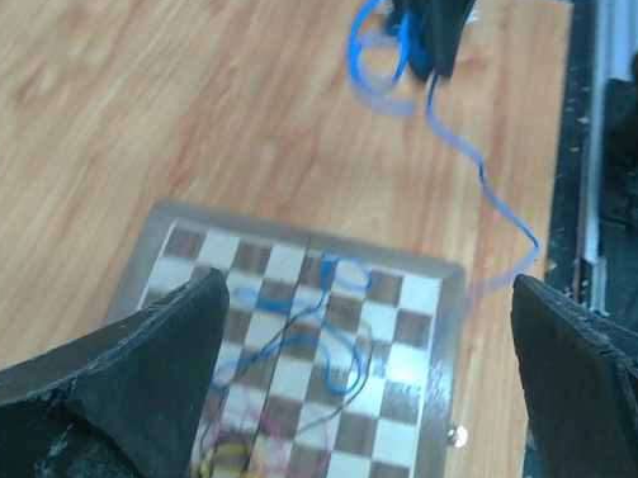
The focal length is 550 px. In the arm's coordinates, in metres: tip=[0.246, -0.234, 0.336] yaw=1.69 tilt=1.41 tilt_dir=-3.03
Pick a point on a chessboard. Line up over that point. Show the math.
Chessboard: at (326, 419)
Going straight down, the gripper lands at: (339, 446)
Offset right in the image ≈ -0.011 m
Offset up in the image ≈ 0.019 m
Image right, in the arm's axes = (cos(yaw), sin(yaw)) = (cos(1.69), sin(1.69)) = (-0.119, 0.993)
Image up, in the arm's axes = (-sin(yaw), cos(yaw)) = (-0.993, -0.119)
Move = offset right × image right + offset up × image up = -0.011 × (-0.119, 0.993) + 0.019 × (-0.993, -0.119) = (-0.018, -0.013) m
Goal = tip + move = (0.246, -0.234) + (-0.018, -0.013) = (0.228, -0.247) m
Distance to move = √((-0.018)² + (-0.013)²) = 0.022 m
Lined up before moving (within 0.02 m)? 0.022 ≥ 0.02, so no
